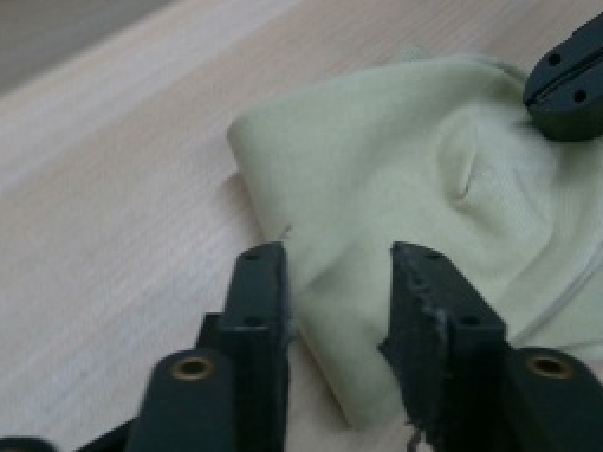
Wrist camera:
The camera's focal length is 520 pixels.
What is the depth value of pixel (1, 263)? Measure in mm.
Approx. 119 mm
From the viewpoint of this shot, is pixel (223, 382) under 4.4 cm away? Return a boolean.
False
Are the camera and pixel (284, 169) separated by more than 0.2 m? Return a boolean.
False
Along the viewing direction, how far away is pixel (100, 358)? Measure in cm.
Approx. 11.3 cm
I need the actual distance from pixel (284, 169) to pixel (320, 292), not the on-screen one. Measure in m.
Approx. 0.027 m
